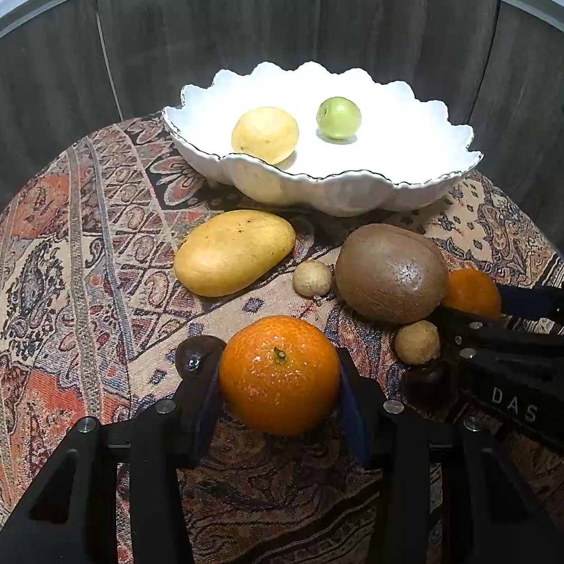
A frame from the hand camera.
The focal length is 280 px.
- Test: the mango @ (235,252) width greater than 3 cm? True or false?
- true
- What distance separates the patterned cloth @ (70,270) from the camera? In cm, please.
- 17.5 cm or so.
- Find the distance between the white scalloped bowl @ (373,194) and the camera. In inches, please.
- It's about 5.6 in away.
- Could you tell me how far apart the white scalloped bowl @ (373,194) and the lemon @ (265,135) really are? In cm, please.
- Estimated: 10.7 cm.
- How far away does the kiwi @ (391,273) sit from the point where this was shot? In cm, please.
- That's 12.5 cm.
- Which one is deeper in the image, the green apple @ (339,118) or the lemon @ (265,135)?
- Farther: the green apple
